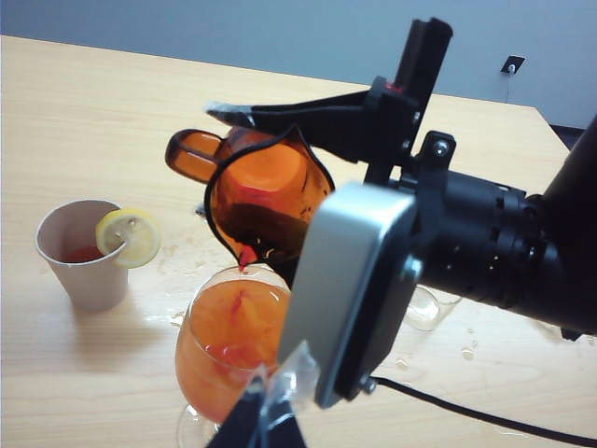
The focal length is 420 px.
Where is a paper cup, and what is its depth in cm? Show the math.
Pixel: (96, 284)
Opposite edges: (74, 201), (87, 309)
Span in pixels = sqrt((87 - 74)^2 + (309 - 201)^2) = 109 px
True span: about 10.3 cm
Depth = focal length * true span / span in pixels = 420 * 10.3 / 109 = 39.7 cm
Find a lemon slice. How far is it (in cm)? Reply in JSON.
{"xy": [129, 226], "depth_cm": 36.8}
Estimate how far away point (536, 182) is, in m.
0.740
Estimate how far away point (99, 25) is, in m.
1.691
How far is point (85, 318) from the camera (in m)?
0.410
